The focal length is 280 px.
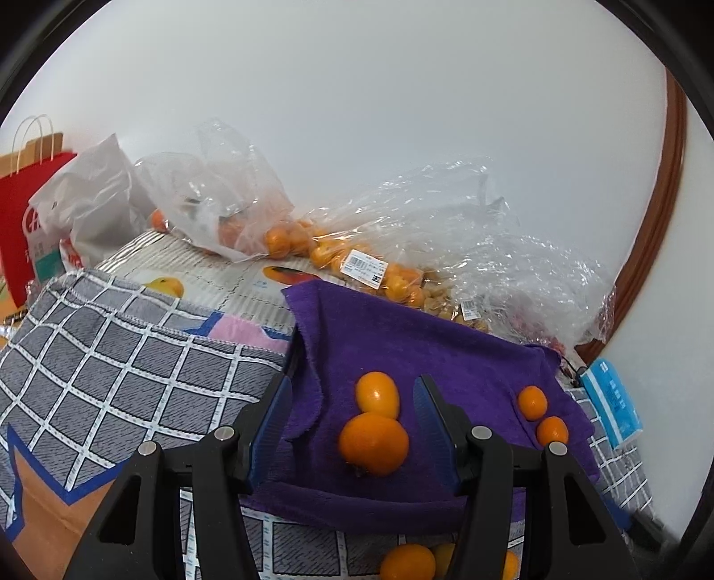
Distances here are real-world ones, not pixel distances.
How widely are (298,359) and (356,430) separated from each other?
71 mm

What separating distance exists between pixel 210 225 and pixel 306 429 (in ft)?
0.766

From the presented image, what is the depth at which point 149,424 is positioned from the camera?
0.128 metres

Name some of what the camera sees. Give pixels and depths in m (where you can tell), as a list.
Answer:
- purple towel (429, 353): 0.292 m
- orange (373, 443): 0.144 m
- red paper bag (22, 223)

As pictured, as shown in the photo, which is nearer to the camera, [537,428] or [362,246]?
[537,428]

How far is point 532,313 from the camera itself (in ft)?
1.120

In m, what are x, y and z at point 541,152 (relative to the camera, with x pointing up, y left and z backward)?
(0.277, -0.331, -0.334)

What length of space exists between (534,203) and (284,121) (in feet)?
1.452

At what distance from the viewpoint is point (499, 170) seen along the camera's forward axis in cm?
36.4

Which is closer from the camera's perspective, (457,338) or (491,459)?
(491,459)

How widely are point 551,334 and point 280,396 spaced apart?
0.432m

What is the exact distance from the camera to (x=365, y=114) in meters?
0.329

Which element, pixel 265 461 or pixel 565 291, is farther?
pixel 565 291

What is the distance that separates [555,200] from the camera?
379 mm

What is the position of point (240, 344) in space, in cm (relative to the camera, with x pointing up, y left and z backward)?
(-2.8, 9.3, -21.4)

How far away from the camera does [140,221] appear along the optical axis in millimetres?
361

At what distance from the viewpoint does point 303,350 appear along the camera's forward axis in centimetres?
20.5

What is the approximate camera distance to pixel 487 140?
338 millimetres
